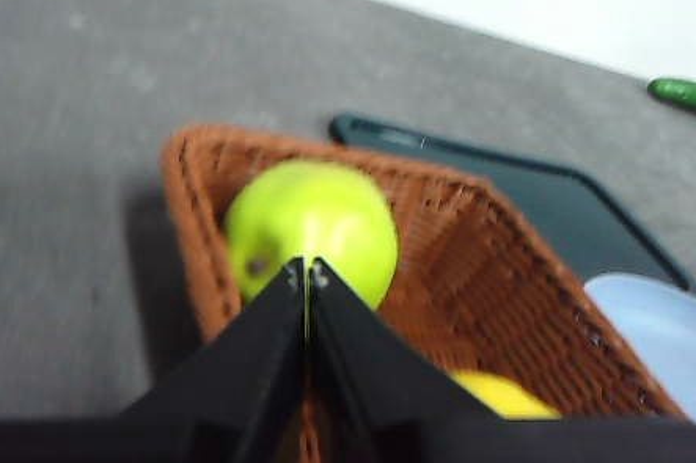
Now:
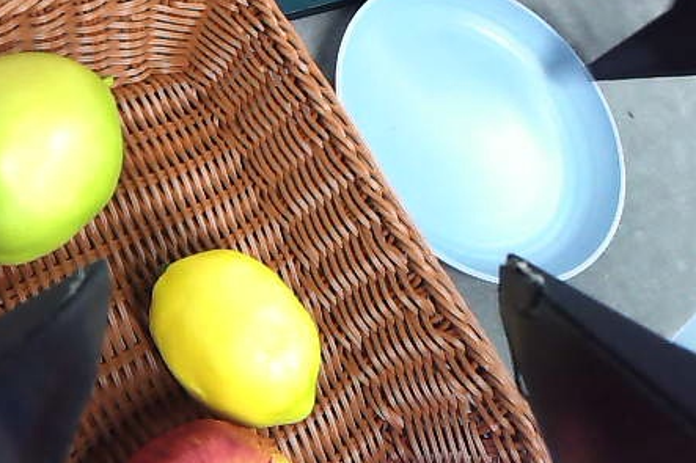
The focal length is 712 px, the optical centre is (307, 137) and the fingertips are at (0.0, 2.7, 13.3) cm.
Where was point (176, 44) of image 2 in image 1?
[421, 251]
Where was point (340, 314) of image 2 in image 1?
out of view
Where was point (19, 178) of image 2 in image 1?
[318, 230]
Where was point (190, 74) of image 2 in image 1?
[429, 284]
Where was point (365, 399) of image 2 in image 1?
out of view
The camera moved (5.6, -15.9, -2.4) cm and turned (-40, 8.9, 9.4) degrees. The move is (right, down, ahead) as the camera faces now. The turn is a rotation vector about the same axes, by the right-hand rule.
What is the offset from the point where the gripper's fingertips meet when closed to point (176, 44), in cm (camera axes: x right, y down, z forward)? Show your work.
Same point in image 1: (421, 251)
Lens distortion: small
Without the rotation = (421, 251) rotated by (40, -8.9, -9.4) degrees = (287, -300)
Disparity in y = -300 − 44 = -344 px
Pixels from centre = -300 − 137 = -437 px
Depth = (focal length × move down − pixels from centre × move ahead) / disparity = (712 × (-15.9) − (-437) × (-2.4)) / (-344) = (-11320.8 − 1048.8) / (-344) = -12369.6 / (-344) = 36.0 cm
Right of the camera = (x − centre x) × depth / focal length = (176 − 307) × 36.0 / 712 = -6.6 cm
Down from the camera = (y − centre y) × depth / focal length = (44 − 137) × 36.0 / 712 = -4.7 cm
From the fingertips = (right, down, depth) − fingertips = (-6.6, -4.7, 36.0) − (0.0, 2.7, 13.3) = (-6.6, -7.4, 22.7) cm
Between the fingers? no
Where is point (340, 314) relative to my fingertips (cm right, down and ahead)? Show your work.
Same point in image 1: out of view, so can't triangulate
Depth by eye ≈ 33.9 cm
Right of the camera = (x − centre x) × depth / focal length = (340 − 307) × 33.9 / 712 = 1.6 cm
Down from the camera = (y − centre y) × depth / focal length = (314 − 137) × 33.9 / 712 = 8.4 cm
From the fingertips = (right, down, depth) − fingertips = (1.6, 8.4, 33.9) − (0.0, 2.7, 13.3) = (1.6, 5.7, 20.6) cm
Between the fingers? no
